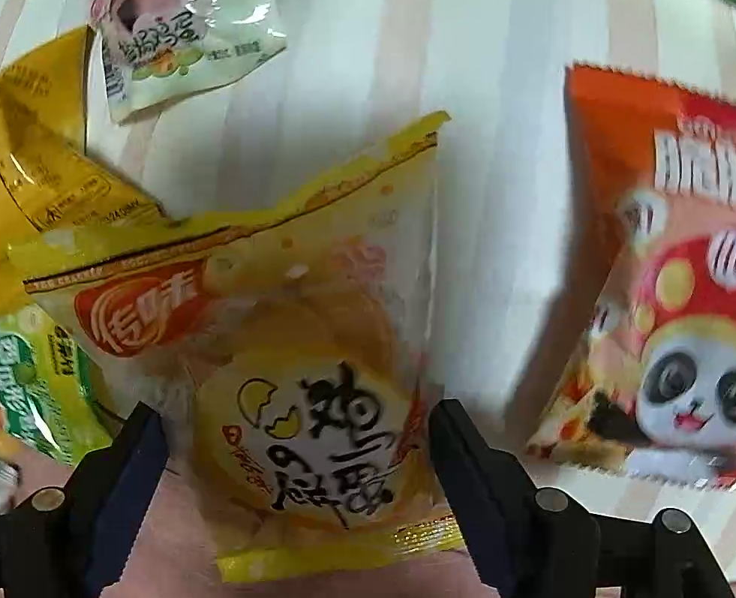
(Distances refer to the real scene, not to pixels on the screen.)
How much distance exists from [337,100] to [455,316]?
73 millimetres

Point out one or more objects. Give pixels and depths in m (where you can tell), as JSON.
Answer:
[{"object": "striped cloth", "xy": [489, 25], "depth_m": 0.119}, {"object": "yellow egg-cake pack", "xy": [301, 377]}]

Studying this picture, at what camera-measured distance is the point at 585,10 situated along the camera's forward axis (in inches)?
4.34

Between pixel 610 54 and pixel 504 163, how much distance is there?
52 millimetres

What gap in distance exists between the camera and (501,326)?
0.135 meters

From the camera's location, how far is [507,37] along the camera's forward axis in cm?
11.9

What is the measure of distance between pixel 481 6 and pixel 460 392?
119mm

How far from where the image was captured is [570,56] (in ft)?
0.377

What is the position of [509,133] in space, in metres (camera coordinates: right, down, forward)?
(0.042, -0.047, 0.124)

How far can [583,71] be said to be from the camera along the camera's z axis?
0.115 m

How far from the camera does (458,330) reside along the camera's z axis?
0.136 m

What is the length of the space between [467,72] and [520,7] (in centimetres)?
3.0

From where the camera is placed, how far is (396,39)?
124 millimetres

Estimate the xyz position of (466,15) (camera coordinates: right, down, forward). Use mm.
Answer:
(33, -85, 120)

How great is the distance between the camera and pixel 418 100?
5.00 inches
